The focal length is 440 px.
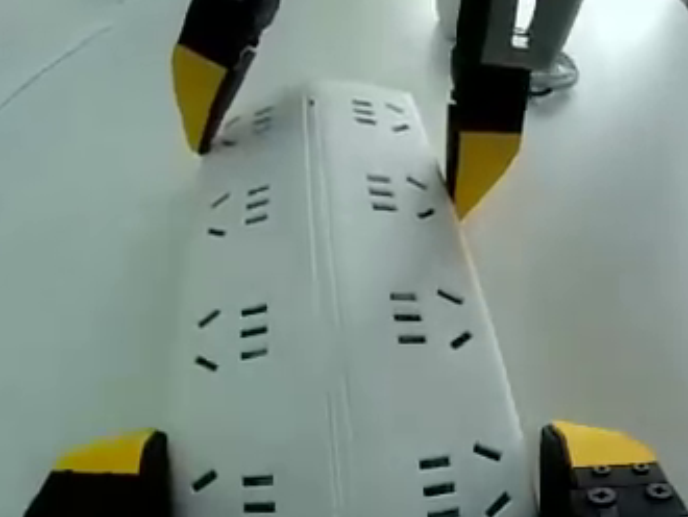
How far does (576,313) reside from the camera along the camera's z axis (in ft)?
0.478

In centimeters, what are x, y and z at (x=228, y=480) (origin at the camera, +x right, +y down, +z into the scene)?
(-2.6, 5.1, 8.9)

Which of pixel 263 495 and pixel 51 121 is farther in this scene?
pixel 51 121

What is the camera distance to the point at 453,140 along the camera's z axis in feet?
0.437

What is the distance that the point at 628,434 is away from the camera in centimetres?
11.7

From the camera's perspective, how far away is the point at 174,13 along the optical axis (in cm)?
32.1

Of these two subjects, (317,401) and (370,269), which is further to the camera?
(370,269)

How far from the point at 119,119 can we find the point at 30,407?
0.554 feet

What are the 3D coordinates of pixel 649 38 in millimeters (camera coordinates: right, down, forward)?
(296, -206, 310)

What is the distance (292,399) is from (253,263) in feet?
0.138

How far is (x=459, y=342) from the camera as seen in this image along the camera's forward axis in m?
0.111

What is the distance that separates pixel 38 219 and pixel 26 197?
0.025 metres

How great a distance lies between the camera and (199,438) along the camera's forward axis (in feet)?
0.318

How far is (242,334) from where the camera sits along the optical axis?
0.111 metres

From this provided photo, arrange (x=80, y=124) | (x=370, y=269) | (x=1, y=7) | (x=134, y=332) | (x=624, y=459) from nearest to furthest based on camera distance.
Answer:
(x=624, y=459) → (x=370, y=269) → (x=134, y=332) → (x=80, y=124) → (x=1, y=7)

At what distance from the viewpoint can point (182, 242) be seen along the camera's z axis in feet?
0.552

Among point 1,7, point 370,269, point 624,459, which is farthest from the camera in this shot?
point 1,7

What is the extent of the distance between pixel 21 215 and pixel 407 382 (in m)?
0.201

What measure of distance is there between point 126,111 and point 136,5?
0.216 meters

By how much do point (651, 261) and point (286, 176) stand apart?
15.5 cm

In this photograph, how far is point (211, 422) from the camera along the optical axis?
0.099 metres

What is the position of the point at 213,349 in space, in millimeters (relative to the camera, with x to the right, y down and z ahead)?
(-34, 24, 110)

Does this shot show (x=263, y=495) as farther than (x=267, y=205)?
No
